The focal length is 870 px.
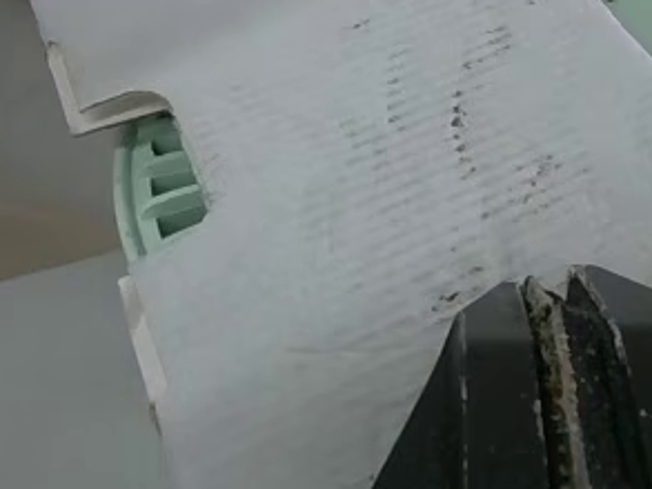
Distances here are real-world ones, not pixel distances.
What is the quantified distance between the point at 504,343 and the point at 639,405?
17mm

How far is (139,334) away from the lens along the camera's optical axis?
11.1cm

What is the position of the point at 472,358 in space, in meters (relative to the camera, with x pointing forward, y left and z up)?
(0.079, -0.013, -0.010)

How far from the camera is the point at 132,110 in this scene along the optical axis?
13.6 cm

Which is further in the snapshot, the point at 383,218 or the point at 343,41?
the point at 343,41

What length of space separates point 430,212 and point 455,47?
30mm

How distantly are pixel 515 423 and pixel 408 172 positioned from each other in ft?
0.185

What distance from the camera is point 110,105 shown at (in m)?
0.137

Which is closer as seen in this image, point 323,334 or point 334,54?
point 323,334

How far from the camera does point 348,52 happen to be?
0.134 metres

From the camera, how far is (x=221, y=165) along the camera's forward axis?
12.6cm

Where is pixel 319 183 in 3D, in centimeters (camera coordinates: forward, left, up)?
(12.1, 0.1, 0.8)

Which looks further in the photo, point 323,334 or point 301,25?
point 301,25

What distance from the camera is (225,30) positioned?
0.142 meters

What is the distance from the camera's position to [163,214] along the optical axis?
0.126 m

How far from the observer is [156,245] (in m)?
0.121

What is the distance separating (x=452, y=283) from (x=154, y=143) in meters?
0.053
